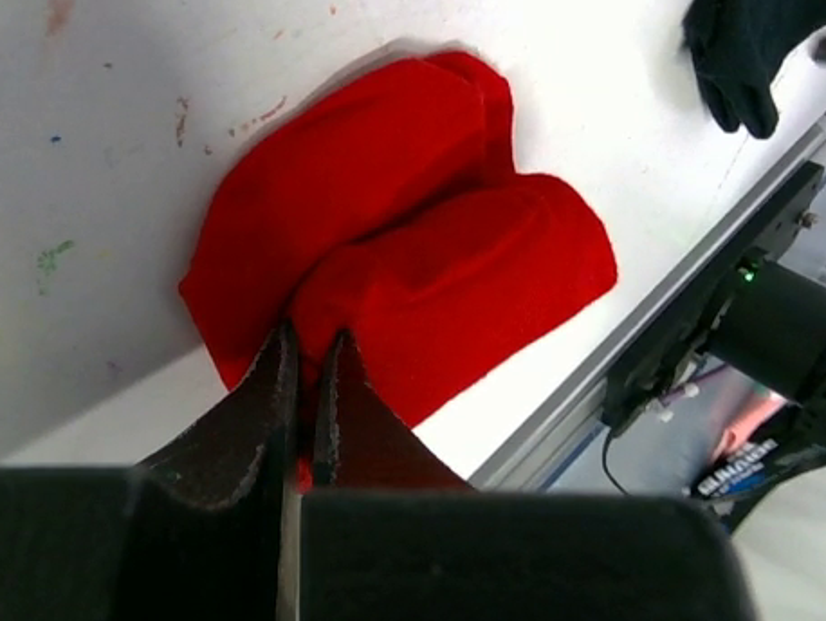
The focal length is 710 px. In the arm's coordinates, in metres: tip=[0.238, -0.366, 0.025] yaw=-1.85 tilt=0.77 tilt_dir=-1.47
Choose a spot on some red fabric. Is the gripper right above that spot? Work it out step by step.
Red fabric: pixel (379, 219)
Going straight down, the gripper lands at: (272, 307)
Error right in the picture ≈ 0.020 m
Error up in the picture ≈ 0.021 m
Picture right, in the arm's axes = (cos(yaw), sin(yaw)) = (cos(-1.85), sin(-1.85)) = (-0.276, -0.961)
Picture up, in the arm's axes = (-sin(yaw), cos(yaw)) = (0.961, -0.276)
Move = error right * picture right + error up * picture up = 0.020 * (-0.276, -0.961) + 0.021 * (0.961, -0.276) = (0.015, -0.025) m
New position = tip + move = (0.238, -0.366) + (0.015, -0.025) = (0.253, -0.391) m
Length of the move = sqrt(0.015^2 + (-0.025)^2) = 0.029 m
Lined up (within 0.02 m)? 0.029 >= 0.02, so no
